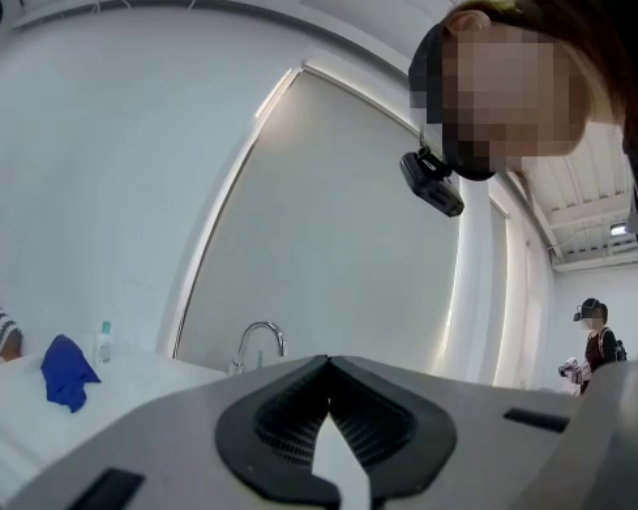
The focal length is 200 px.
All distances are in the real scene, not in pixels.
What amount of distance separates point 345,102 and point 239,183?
35.49 inches

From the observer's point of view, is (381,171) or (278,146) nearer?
(278,146)

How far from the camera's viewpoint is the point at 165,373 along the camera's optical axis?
422mm

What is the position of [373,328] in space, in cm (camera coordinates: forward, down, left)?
(93.0, 36.8, -27.5)

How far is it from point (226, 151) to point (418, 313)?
1242 mm

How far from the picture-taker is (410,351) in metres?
1.000

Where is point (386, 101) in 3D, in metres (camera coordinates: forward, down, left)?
(1.162, -1.106, -0.472)

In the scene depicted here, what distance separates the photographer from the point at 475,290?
1.122m

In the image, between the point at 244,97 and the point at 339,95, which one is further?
the point at 339,95

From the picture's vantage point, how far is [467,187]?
1.398 metres

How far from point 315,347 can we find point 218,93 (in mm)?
1171

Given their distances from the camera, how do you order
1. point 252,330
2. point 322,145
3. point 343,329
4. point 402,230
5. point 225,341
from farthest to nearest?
point 402,230, point 322,145, point 343,329, point 225,341, point 252,330

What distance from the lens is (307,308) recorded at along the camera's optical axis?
0.823m

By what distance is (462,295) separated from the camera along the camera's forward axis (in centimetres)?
118.2

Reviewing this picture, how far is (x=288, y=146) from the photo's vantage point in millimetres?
912

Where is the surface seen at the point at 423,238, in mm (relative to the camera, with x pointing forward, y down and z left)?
(1149, -112, -657)

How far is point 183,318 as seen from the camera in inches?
25.42

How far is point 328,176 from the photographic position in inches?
37.76

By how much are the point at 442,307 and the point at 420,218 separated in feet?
2.006

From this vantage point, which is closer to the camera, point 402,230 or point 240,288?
point 240,288

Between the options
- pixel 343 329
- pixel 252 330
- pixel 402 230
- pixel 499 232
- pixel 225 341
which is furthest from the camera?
pixel 499 232

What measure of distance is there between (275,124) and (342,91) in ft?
1.981

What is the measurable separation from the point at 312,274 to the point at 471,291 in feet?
3.726
